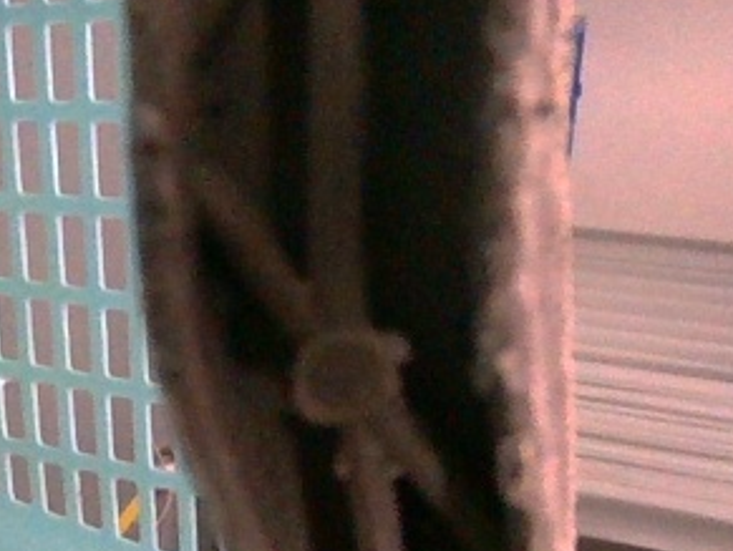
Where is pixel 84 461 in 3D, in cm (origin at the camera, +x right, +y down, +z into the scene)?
(-8.6, 5.7, 29.6)

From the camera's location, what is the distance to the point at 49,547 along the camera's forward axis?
30.8 centimetres

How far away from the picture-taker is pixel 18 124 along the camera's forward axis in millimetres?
283

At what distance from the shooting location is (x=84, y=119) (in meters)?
0.27

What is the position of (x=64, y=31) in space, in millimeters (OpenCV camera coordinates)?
(-82, -66, 270)

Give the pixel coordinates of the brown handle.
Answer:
[353, 373]

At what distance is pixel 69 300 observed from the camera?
286 millimetres

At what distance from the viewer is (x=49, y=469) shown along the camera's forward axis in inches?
12.06

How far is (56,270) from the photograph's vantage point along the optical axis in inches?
11.26

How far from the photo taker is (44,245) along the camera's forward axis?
28.8cm

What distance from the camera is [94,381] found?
0.946ft
